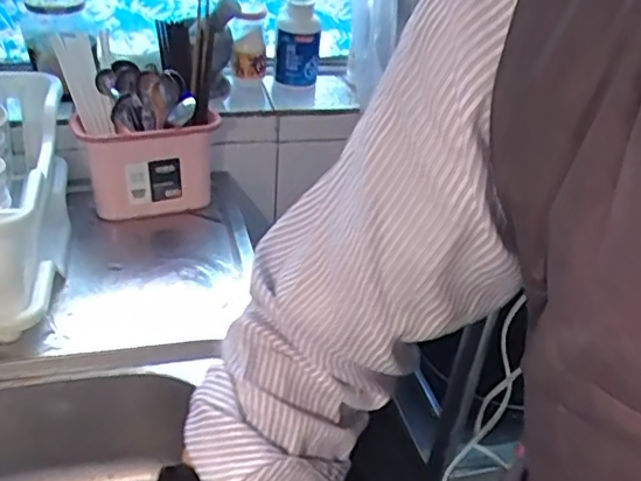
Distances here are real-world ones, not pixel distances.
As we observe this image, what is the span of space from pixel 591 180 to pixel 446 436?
0.82 metres

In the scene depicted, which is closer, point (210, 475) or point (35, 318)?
point (210, 475)

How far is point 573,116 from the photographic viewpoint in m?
0.21

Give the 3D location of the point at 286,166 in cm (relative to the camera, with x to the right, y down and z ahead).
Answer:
(-5.5, -11.9, 107.4)

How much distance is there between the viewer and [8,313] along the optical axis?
26.85 inches

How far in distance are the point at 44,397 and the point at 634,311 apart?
663 mm

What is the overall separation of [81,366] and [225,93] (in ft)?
1.68

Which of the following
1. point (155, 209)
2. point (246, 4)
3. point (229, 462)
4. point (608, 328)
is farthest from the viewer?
point (246, 4)

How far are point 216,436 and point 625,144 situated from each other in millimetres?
269

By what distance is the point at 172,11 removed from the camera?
1.04 meters

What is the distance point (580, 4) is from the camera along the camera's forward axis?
0.20 metres

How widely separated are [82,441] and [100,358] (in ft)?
0.35

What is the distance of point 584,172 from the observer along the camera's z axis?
20.5 centimetres

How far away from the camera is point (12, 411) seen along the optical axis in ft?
2.30

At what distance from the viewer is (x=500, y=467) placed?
3.365ft

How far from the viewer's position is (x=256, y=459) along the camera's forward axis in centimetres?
36.1

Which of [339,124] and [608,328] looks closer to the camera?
[608,328]

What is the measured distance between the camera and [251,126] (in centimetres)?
105.2

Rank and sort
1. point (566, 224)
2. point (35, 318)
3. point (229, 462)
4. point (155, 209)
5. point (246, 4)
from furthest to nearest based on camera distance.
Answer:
1. point (246, 4)
2. point (155, 209)
3. point (35, 318)
4. point (229, 462)
5. point (566, 224)

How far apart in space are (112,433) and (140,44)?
60.2 centimetres

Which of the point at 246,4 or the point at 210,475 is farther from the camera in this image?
the point at 246,4

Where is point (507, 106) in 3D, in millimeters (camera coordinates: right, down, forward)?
(66, -47, 237)

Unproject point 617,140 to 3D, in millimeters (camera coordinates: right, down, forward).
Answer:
(85, -29, 192)
